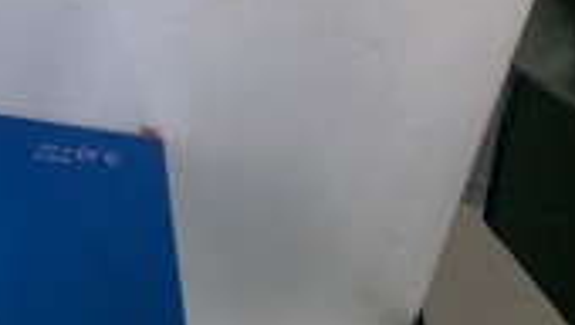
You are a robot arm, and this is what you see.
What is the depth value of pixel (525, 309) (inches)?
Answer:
53.8 inches
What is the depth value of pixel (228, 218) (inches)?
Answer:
13.5 inches
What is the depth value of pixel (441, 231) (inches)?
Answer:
14.6 inches
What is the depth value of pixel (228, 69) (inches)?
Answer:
12.2 inches
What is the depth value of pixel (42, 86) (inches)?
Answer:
11.6 inches
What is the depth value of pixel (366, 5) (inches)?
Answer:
12.3 inches
